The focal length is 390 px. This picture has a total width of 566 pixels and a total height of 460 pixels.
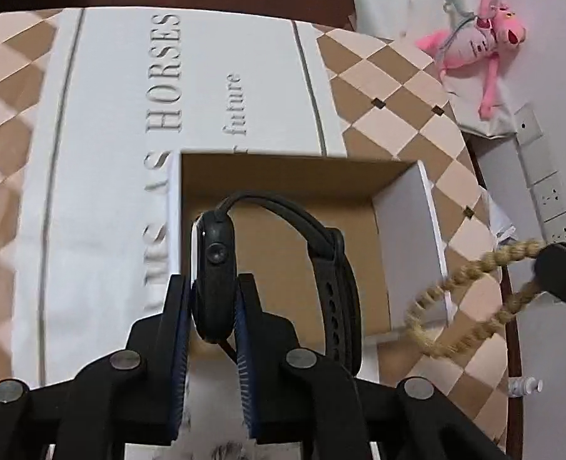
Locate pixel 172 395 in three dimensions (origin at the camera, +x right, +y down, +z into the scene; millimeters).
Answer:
(-22, 36, 74)

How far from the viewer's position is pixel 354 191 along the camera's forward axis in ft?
1.015

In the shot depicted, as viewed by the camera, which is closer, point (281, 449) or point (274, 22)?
point (281, 449)

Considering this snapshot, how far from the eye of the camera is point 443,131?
1.300ft

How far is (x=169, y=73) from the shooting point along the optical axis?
31.2 centimetres

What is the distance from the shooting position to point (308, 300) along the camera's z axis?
0.948 ft

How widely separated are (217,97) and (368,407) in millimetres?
299

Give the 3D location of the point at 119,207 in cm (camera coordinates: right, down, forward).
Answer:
(-12.0, -1.5, 26.5)

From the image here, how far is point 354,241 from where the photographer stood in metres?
0.314

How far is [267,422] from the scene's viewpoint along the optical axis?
0.070m

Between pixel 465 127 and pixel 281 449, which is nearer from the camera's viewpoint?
pixel 281 449

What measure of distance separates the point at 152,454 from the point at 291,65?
360mm

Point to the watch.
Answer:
(216, 280)

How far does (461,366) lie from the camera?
1.042 feet

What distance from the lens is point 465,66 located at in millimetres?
810

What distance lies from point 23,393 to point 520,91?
99.8 cm

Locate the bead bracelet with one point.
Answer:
[456,298]

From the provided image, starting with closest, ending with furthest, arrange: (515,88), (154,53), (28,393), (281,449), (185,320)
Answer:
(28,393), (185,320), (281,449), (154,53), (515,88)

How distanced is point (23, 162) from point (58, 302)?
0.116 metres
